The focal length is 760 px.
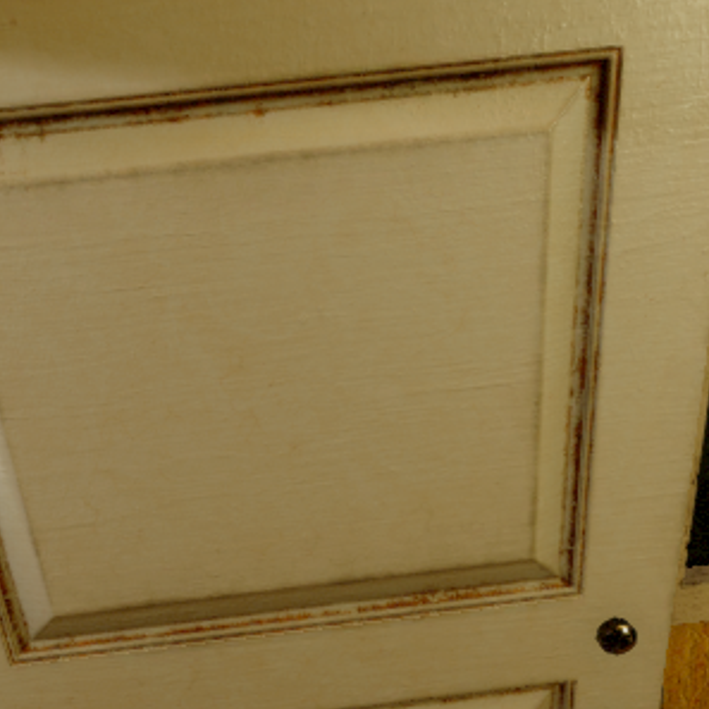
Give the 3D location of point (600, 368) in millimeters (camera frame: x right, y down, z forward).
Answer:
(310, 29, 1021)

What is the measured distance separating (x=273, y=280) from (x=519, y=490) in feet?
1.42

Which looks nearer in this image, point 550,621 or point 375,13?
point 375,13

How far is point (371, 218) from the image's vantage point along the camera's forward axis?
3.07 feet

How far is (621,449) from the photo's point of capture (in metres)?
1.05

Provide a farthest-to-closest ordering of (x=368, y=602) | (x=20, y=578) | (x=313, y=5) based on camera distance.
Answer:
1. (x=368, y=602)
2. (x=20, y=578)
3. (x=313, y=5)

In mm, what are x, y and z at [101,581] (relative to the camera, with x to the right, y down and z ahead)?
(-347, 310, 982)

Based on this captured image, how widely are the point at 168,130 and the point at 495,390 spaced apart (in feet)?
1.62

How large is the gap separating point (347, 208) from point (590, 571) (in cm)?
61

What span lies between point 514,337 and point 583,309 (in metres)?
0.10

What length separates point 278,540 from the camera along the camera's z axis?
1.01 meters

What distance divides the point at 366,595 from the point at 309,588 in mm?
89

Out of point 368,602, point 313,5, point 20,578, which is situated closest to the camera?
point 313,5

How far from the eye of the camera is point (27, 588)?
98 cm

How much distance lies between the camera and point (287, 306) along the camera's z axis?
0.94 metres

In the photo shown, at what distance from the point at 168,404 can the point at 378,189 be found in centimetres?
35

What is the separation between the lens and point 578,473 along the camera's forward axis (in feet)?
3.50

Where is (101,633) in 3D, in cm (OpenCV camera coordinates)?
(-37, 40, 102)

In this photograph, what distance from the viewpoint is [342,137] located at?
92 centimetres

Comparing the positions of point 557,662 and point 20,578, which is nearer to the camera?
point 20,578

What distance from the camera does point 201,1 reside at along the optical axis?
0.87m

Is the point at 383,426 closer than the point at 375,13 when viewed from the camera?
No

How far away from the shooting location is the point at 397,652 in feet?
3.53
